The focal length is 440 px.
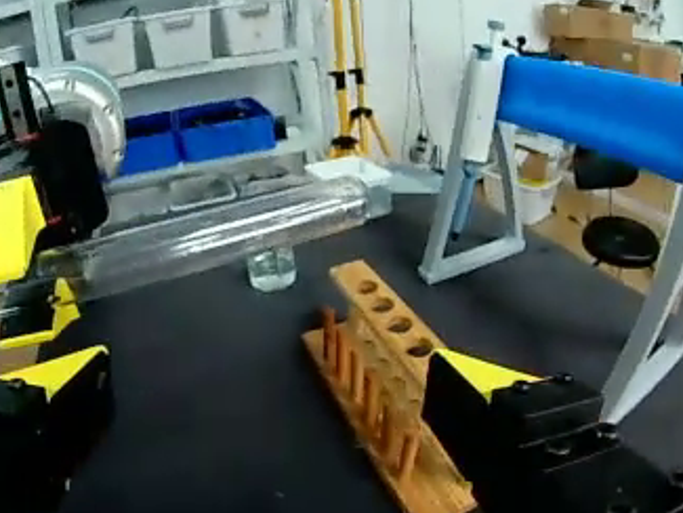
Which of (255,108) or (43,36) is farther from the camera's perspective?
(255,108)

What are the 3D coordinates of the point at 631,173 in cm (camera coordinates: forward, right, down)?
(144.2, 114.8, -27.2)

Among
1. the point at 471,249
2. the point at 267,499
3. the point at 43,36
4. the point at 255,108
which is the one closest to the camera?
the point at 267,499

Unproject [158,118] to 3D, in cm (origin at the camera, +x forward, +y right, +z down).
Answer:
(207.7, -94.1, -70.7)

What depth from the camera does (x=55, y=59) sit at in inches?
54.79

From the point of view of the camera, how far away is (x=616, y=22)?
2.783 m

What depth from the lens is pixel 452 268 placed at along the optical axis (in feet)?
1.799

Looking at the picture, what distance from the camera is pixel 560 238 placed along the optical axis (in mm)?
2133

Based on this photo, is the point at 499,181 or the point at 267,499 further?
the point at 499,181

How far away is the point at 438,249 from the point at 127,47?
1.577 m

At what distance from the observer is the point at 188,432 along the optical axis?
0.355 metres

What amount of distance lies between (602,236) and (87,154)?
159.9cm

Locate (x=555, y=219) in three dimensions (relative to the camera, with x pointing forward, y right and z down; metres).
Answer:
(2.311, 1.227, -0.171)

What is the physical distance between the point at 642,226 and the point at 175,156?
1911 mm

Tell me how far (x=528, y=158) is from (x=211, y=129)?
159.5 centimetres

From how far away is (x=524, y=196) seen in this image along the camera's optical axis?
7.171 ft

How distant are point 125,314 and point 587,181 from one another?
154.4 cm

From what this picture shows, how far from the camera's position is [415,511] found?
0.886 ft

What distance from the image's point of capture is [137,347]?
45.3 cm

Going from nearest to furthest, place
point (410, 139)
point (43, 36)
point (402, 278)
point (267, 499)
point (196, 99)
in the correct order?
point (267, 499)
point (402, 278)
point (43, 36)
point (196, 99)
point (410, 139)

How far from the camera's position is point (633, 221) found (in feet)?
4.726

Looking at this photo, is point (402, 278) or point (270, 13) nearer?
point (402, 278)

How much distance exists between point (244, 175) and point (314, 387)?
6.848ft
